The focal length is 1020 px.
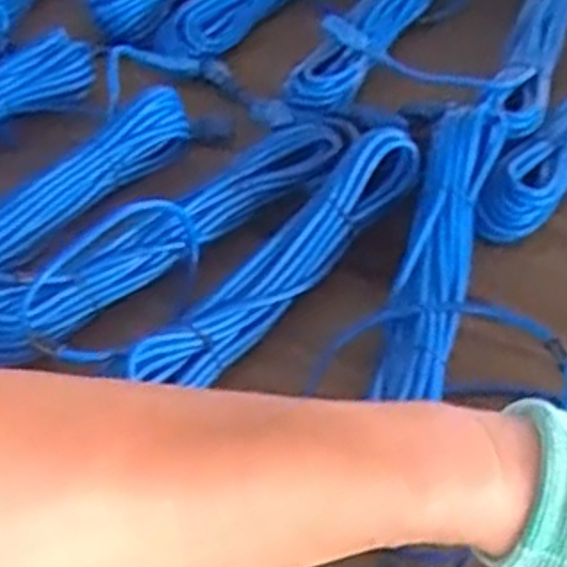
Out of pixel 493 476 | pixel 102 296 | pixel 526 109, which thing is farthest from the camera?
pixel 526 109

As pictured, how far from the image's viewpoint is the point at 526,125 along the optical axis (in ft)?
2.957

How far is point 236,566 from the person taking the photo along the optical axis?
34.9 cm

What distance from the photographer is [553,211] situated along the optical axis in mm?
866

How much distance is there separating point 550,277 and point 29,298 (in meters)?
0.427

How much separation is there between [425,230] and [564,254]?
0.464 ft

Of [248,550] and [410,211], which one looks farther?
[410,211]

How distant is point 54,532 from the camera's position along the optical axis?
320mm

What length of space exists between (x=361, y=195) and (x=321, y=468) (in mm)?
527

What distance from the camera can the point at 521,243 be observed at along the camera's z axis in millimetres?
865

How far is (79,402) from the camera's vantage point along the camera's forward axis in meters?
0.347

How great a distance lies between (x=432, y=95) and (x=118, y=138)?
287 mm

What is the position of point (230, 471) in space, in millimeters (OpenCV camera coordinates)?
(-17, 62, 329)

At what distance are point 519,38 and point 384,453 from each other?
0.745 m

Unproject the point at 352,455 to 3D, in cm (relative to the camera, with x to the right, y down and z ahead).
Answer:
(2.3, 5.6, 33.0)

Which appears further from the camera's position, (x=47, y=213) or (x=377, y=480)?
(x=47, y=213)

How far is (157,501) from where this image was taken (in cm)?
32.4

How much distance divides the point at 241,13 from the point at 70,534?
0.824 metres

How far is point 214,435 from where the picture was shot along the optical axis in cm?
33.2

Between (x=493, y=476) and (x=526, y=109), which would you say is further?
(x=526, y=109)

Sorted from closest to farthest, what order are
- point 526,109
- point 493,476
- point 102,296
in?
point 493,476 → point 102,296 → point 526,109

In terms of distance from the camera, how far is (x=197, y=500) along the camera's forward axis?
32.6cm

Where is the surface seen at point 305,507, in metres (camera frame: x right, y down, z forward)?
(0.007, 0.074, 0.332)
